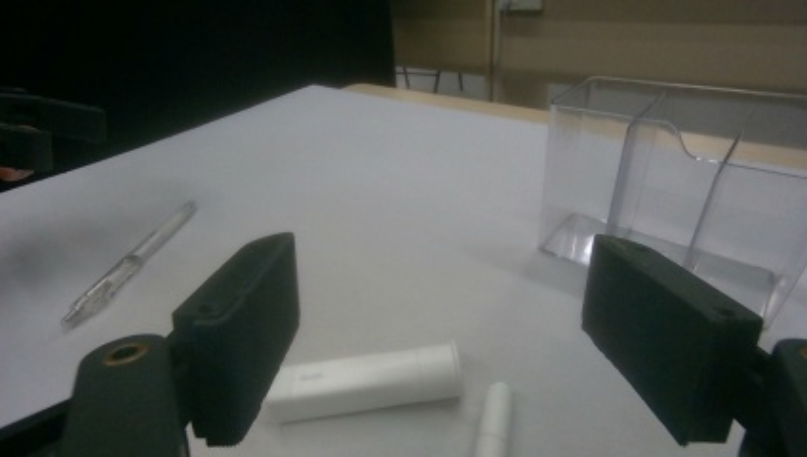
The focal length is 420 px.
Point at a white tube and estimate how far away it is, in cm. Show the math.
Location: (354, 385)
Opposite edges: (358, 356), (366, 411)
Size in pixels = √((366 - 358)² + (411 - 356)²) = 56 px
Real size ≈ 2.4 cm
Distance from the camera = focal length · real size / size in pixels = 420 · 2.4 / 56 = 18.0 cm
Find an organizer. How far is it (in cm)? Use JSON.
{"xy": [676, 158], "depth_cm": 19.7}
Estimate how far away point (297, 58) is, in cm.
121.2
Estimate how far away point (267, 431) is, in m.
0.19
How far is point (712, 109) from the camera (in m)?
0.23
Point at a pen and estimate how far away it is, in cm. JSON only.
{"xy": [99, 294], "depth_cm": 28.9}
